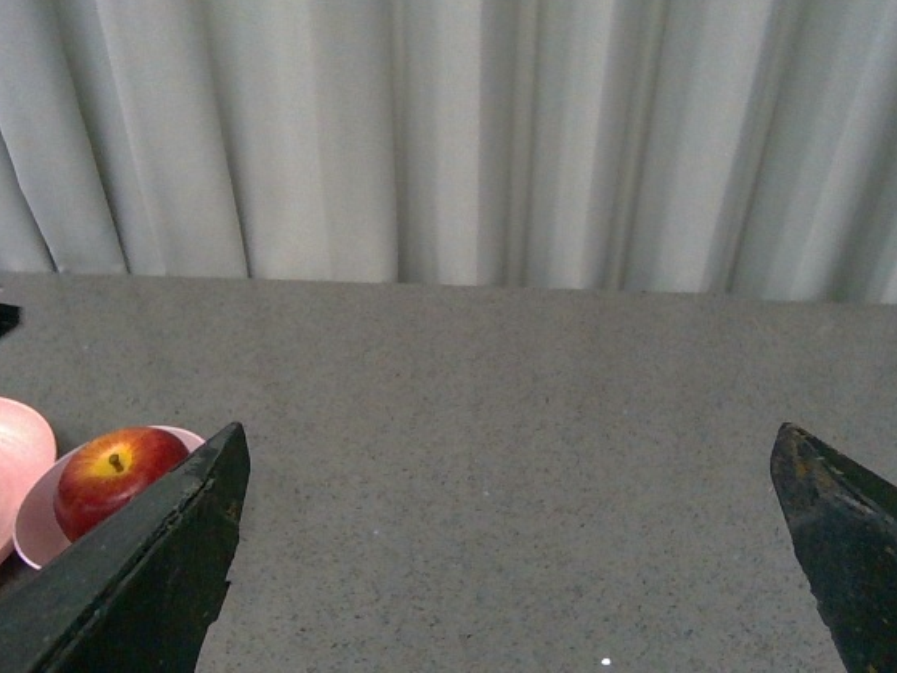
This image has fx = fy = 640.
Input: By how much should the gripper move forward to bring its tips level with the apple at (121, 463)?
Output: Approx. 8.1 in.
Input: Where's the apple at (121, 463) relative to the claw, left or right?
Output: Left for the apple at (121, 463).
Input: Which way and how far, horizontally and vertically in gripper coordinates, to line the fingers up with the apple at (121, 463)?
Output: It's 8.1 in to the left and 8.4 in down.
